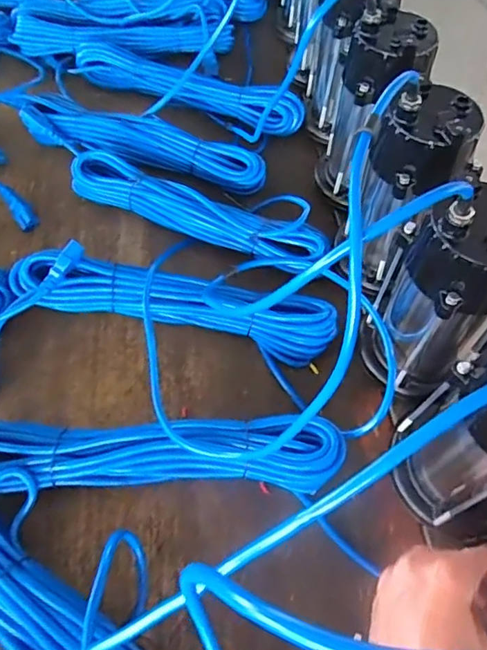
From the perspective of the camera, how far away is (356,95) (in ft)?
1.726

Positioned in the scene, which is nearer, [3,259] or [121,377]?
[121,377]

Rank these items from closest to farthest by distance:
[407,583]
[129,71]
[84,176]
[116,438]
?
[407,583]
[116,438]
[84,176]
[129,71]

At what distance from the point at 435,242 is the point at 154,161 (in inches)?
17.38

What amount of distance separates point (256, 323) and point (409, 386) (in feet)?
0.558

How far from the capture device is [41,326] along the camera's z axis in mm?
604

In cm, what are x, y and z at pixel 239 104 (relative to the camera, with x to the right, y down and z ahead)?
(-0.6, -32.4, 74.1)

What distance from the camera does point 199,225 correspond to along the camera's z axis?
62.8 centimetres

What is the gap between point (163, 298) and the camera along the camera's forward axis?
22.61 inches

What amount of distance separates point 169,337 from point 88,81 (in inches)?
19.00

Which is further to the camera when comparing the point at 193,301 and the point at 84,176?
the point at 84,176

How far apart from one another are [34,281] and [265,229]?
0.266m

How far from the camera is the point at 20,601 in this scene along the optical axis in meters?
0.428

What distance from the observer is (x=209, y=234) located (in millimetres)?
630

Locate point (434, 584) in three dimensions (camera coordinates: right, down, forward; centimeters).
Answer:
(12.4, 16.7, 35.0)

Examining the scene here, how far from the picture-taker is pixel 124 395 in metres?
0.557

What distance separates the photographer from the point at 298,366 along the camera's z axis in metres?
0.569

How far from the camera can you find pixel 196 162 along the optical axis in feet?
2.234

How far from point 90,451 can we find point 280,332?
0.716ft

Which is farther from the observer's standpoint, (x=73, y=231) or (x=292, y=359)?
(x=73, y=231)

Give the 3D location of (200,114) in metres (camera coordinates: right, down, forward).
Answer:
(-0.066, -0.320, 0.767)

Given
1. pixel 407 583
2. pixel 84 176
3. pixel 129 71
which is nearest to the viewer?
pixel 407 583

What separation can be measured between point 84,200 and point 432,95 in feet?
1.484
